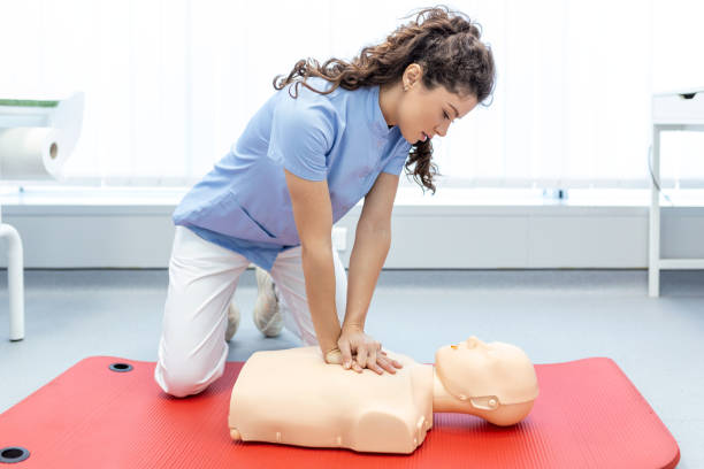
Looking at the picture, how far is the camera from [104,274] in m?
2.75

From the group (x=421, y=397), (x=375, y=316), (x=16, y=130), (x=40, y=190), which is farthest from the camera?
(x=40, y=190)

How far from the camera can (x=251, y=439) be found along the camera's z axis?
1415mm

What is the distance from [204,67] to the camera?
2.71m

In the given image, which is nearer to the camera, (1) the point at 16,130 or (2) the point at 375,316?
(1) the point at 16,130

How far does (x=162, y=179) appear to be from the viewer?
2.74m

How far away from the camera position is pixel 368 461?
1.36 meters

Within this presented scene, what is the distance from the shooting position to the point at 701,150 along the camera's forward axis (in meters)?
2.78

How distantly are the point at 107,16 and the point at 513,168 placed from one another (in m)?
1.54

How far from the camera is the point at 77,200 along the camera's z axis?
280 cm

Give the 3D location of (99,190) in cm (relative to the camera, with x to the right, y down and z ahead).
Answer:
(-98, -17, 295)

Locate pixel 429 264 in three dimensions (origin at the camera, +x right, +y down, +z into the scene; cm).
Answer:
(28, 11, 276)

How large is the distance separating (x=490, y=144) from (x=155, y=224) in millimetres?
1235

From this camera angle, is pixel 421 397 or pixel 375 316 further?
pixel 375 316

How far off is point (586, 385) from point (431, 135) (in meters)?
0.70

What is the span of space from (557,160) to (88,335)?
1703mm

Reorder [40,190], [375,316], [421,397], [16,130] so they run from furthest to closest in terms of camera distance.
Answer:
[40,190] > [375,316] > [16,130] > [421,397]

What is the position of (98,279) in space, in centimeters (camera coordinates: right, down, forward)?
(-92, 16, 275)

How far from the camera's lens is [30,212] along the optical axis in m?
2.69

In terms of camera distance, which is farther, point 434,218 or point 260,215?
point 434,218

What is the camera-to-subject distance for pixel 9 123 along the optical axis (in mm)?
2055

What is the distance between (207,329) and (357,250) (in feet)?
1.30

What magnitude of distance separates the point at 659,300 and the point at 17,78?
2382mm
